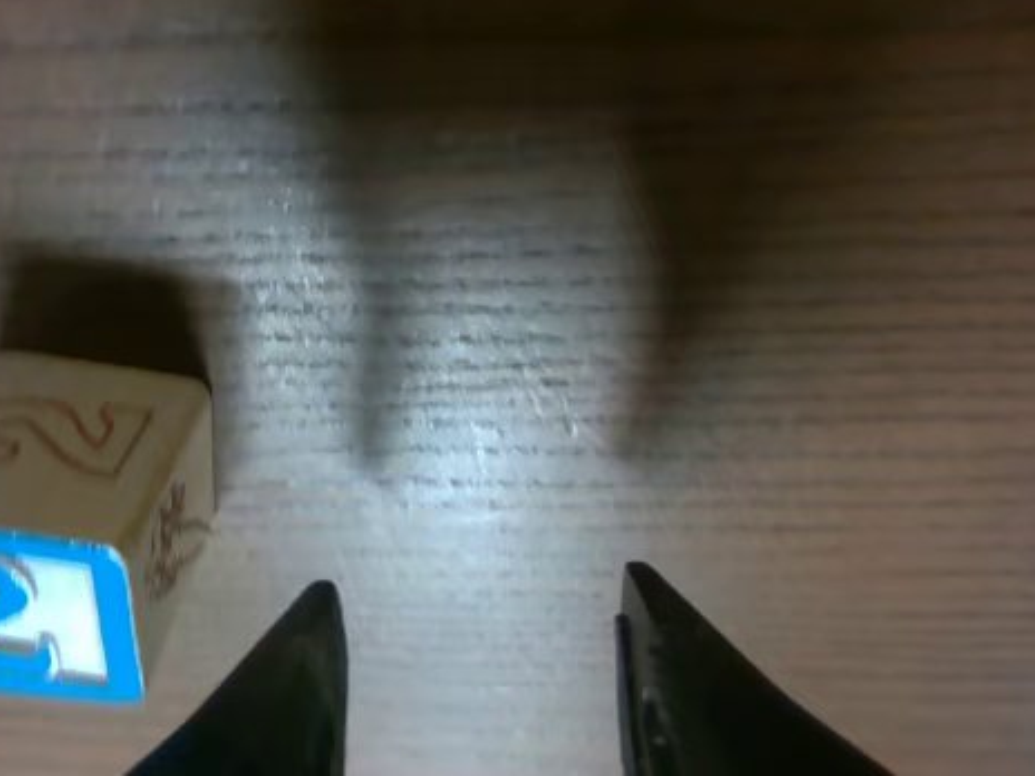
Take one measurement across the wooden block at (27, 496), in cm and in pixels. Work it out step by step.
Actual size ≈ 4.1 cm
Edges: (7, 689), (42, 354)
Apparent size = √((42 - 7)² + (689 - 354)²) = 337 px
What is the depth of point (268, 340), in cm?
9.3
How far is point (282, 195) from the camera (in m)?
0.082
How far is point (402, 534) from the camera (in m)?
0.112
